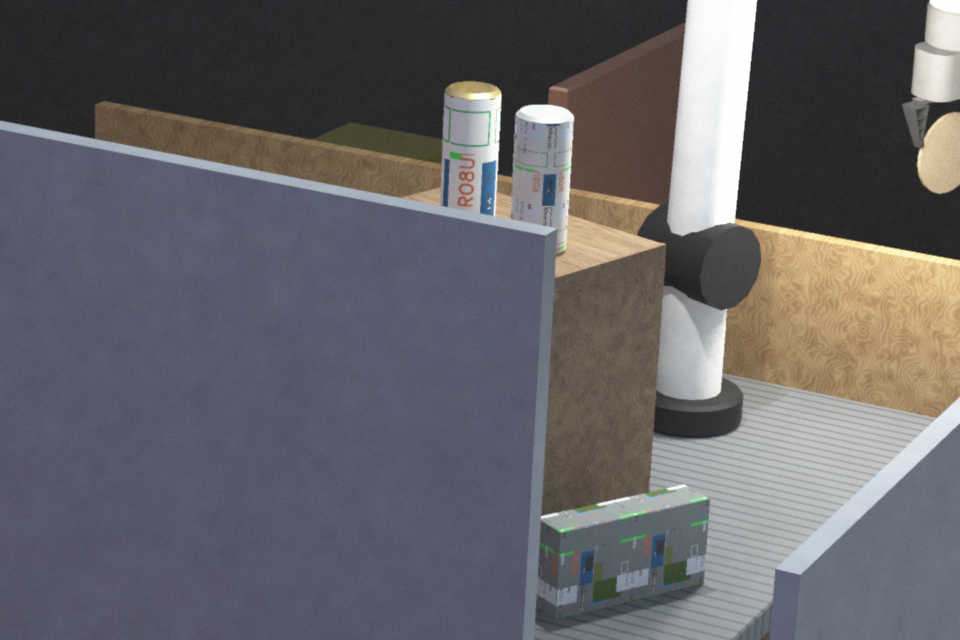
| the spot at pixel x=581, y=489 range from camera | 2.9 meters |
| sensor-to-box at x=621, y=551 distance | 2.8 meters |
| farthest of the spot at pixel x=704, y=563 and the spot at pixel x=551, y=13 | the spot at pixel x=551, y=13 |
